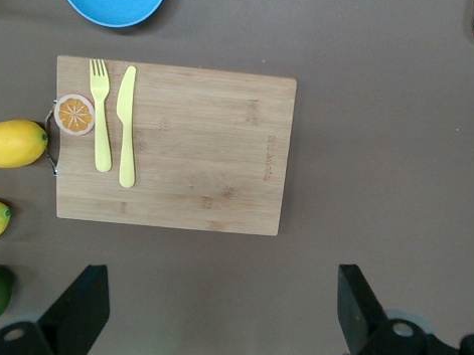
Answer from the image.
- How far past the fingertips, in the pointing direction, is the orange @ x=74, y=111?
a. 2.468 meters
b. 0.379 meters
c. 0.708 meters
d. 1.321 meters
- b
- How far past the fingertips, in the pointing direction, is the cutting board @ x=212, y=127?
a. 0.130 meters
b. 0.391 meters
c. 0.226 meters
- b
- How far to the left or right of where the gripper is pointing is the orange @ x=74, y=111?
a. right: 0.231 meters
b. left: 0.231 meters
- b
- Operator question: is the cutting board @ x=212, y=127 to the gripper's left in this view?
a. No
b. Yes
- b
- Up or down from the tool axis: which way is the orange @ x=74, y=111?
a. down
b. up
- b
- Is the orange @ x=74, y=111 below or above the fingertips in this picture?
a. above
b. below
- a
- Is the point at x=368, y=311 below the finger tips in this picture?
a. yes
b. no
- a
